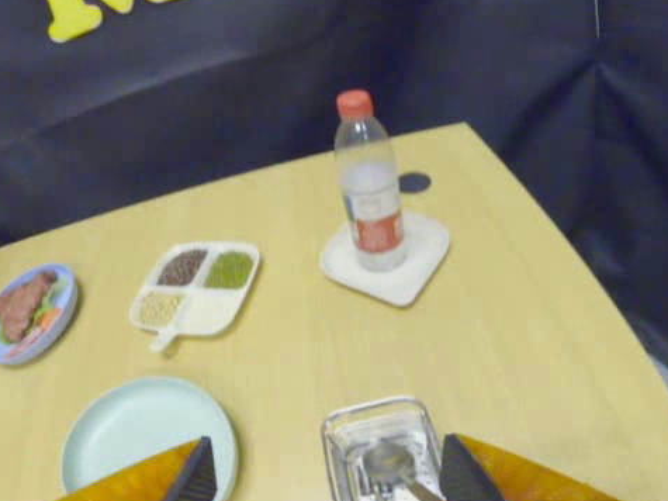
Question: Find the distance between the pale round plate near <134, 424> and the camera. I need it in meters. Round it.
Answer: 0.41 m.

Question: In three-dimensional space, how far apart are the worktop near <550, 353> and the white coaster near <402, 280> (meters)? Round it.
Answer: 0.19 m.

Question: How far does the camera sit from the white coaster near <402, 280> (meters)? Round it.
Answer: 0.51 m.

Question: So how far away from us is the worktop near <550, 353> in this picture (meters)? Round it.
Answer: 0.40 m.

